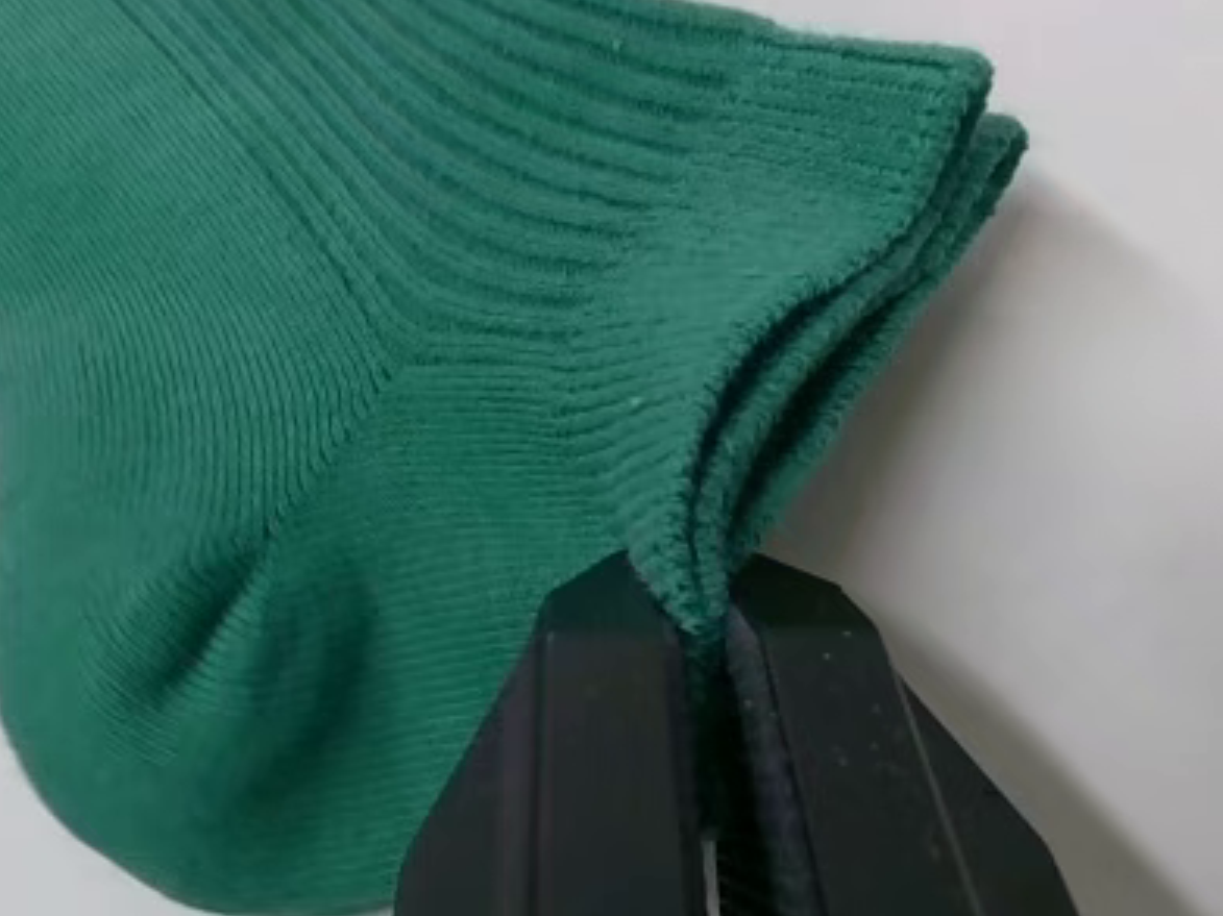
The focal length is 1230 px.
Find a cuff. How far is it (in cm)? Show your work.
Pixel: (830, 189)
Edge pixels: (614, 516), (921, 52)
Apparent size = √((921 − 614)² + (516 − 52)²) = 556 px
Physical size ≈ 4.2 cm
Depth = focal length × physical size / apparent size = 1230 × 4.2 / 556 = 9.3 cm
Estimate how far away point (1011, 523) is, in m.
0.098
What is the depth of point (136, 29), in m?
0.150
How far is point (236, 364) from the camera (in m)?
0.126
